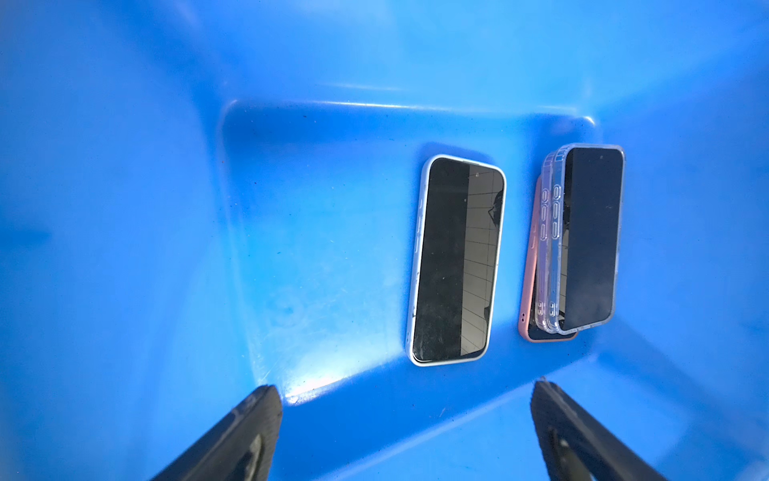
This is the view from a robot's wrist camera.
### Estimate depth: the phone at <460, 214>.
The camera is 0.215 meters from the phone at <460, 214>.

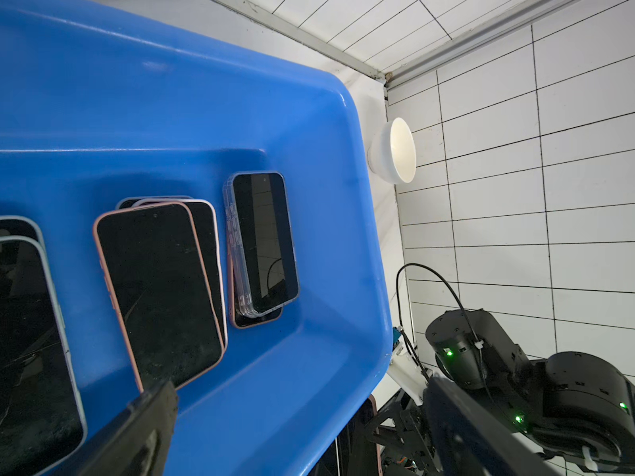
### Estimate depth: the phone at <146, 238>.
The camera is 0.219 meters from the phone at <146, 238>.

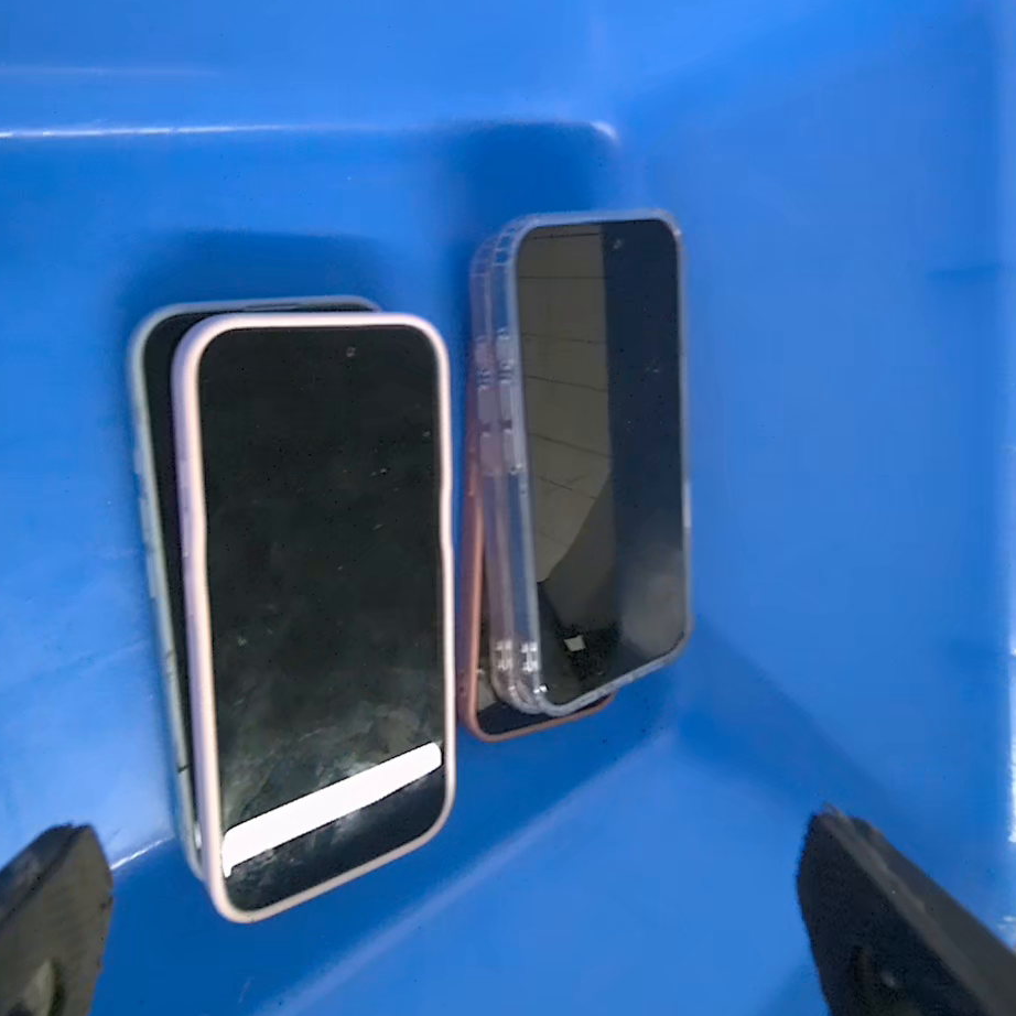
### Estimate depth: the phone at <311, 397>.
The camera is 0.185 meters from the phone at <311, 397>.

